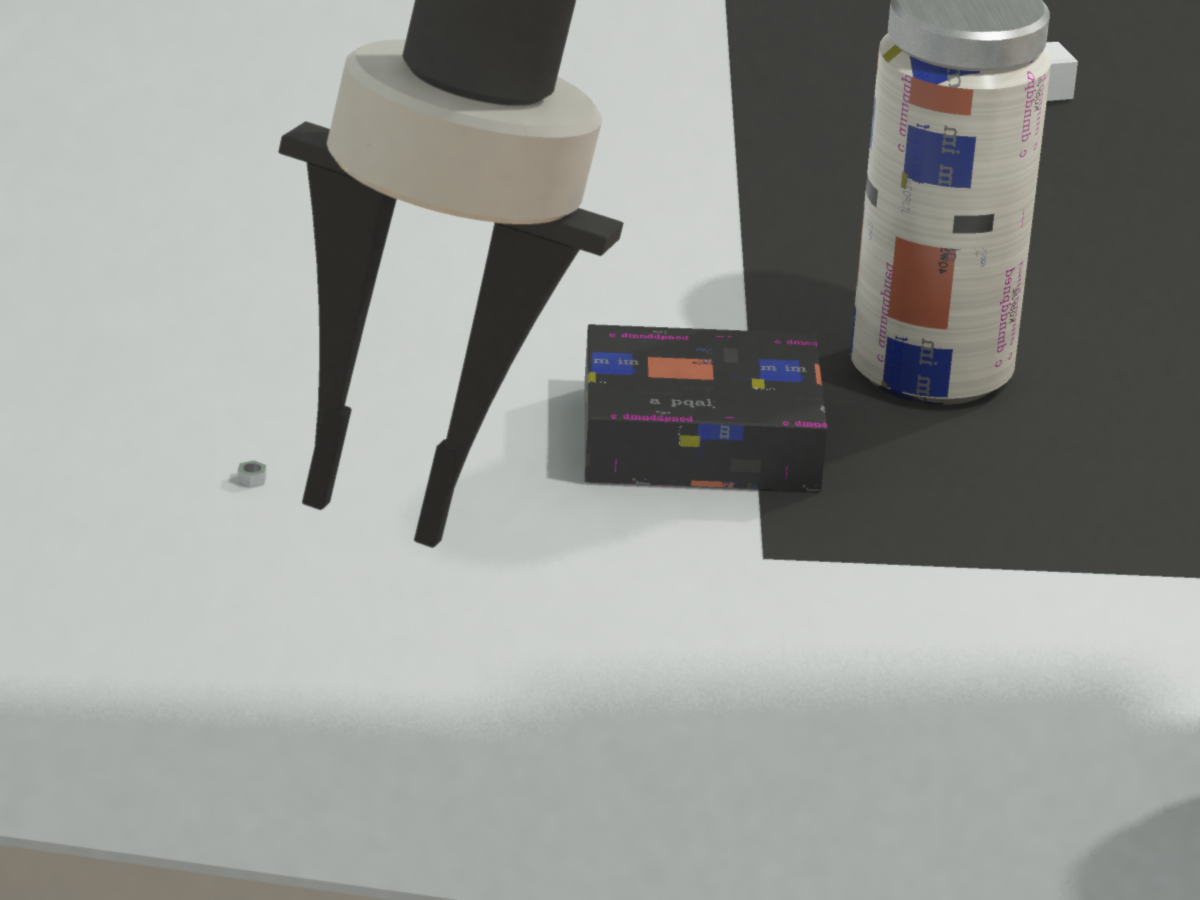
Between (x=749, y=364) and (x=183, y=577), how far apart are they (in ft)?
0.76

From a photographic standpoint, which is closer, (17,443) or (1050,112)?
(17,443)

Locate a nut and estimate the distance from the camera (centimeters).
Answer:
(251, 473), 130.8 centimeters

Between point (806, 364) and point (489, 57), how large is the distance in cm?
35.7

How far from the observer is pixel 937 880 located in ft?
3.69

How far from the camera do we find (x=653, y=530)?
1.30 meters

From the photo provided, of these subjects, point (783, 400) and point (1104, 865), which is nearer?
point (1104, 865)

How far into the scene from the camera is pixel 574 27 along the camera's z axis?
5.514 ft

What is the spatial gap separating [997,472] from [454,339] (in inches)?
8.60

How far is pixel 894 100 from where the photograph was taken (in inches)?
52.49

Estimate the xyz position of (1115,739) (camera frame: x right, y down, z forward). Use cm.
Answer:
(16.8, 9.4, 119.8)

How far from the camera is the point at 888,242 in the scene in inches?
53.47

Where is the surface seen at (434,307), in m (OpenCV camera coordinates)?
(-0.064, -0.056, 1.436)

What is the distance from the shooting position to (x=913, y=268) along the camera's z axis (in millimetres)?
1355

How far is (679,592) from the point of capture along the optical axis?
126.3 centimetres

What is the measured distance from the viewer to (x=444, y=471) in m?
1.08

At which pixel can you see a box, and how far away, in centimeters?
(703, 408), 131.9 centimeters

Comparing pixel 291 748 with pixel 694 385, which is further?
pixel 694 385

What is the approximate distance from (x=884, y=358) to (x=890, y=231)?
0.05 m
